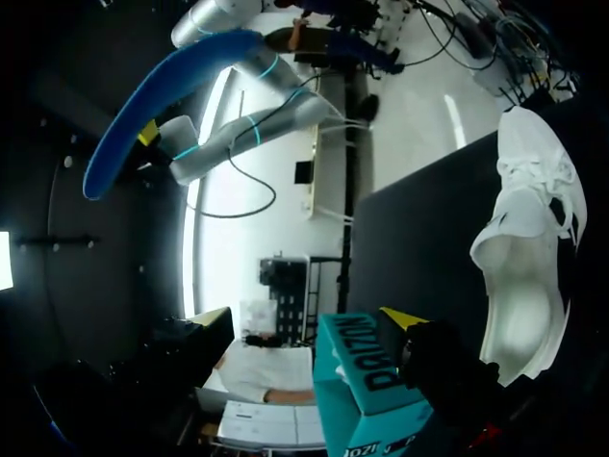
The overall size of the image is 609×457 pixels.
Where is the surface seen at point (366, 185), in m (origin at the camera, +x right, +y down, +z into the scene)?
(0.873, -0.618, 2.754)

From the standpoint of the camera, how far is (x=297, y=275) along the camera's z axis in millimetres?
2719

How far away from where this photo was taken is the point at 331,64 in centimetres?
216.1

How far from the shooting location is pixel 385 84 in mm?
2004

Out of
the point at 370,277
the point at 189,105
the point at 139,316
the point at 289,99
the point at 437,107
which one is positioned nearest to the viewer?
the point at 289,99

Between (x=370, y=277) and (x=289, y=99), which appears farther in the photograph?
(x=370, y=277)

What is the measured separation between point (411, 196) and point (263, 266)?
2499mm

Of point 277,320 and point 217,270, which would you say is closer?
point 277,320

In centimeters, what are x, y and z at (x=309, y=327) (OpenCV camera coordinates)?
(7.6, 158.5, 298.6)

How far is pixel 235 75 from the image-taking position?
10.263 feet

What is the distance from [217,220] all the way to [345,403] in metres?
3.052

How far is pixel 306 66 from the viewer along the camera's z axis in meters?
3.305

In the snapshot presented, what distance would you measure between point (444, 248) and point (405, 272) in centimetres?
13.9

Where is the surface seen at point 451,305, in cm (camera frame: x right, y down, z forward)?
(24.2, 12.5, 25.2)

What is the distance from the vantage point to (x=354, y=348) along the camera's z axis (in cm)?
37.3

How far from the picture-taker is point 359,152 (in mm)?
3070

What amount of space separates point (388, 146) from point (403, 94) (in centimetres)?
66.6

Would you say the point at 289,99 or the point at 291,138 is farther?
the point at 291,138

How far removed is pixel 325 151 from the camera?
10.610 ft

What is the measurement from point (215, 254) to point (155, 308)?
1.439 metres

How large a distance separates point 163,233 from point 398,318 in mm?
3547

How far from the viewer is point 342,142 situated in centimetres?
327.1

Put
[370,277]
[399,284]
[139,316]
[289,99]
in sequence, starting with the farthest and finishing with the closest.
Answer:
[139,316]
[370,277]
[289,99]
[399,284]
